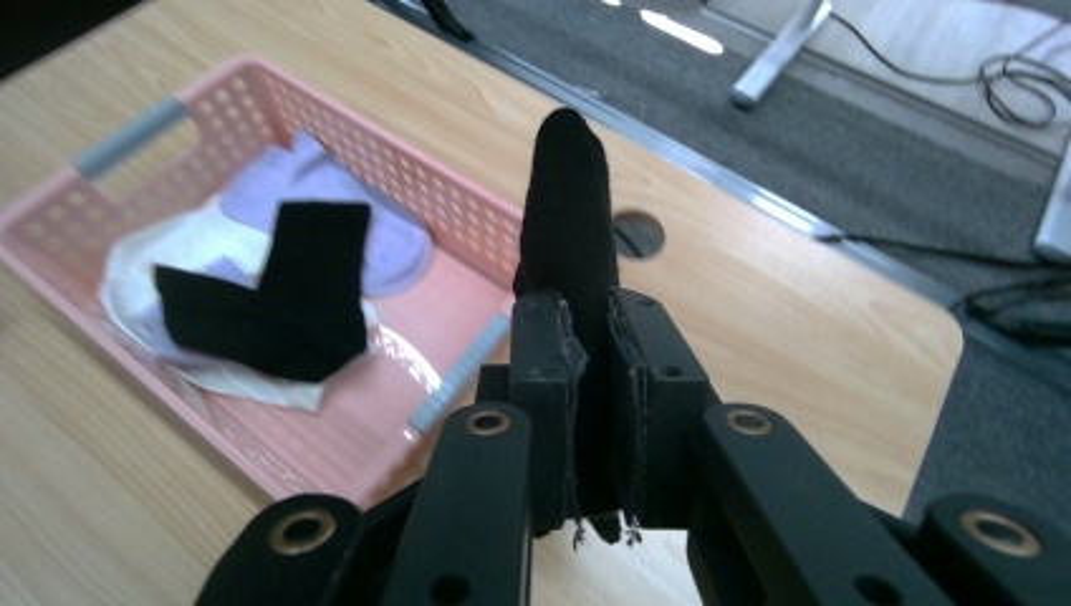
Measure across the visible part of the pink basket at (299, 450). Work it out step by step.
Real span ≈ 21.0 cm
Opposite edges: (154, 393), (382, 129)
Span in the image = √((382 − 154)² + (393 − 129)²) = 349 px
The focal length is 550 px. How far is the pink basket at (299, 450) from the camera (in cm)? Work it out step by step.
Distance = focal length × real span / span in the image = 550 × 21.0 / 349 = 33.1 cm
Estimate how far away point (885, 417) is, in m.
0.38
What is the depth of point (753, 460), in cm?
6.3
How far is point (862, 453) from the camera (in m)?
0.36
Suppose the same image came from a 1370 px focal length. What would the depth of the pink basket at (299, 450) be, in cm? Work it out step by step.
Distance = focal length × real span / span in the image = 1370 × 21.0 / 349 = 82.4 cm
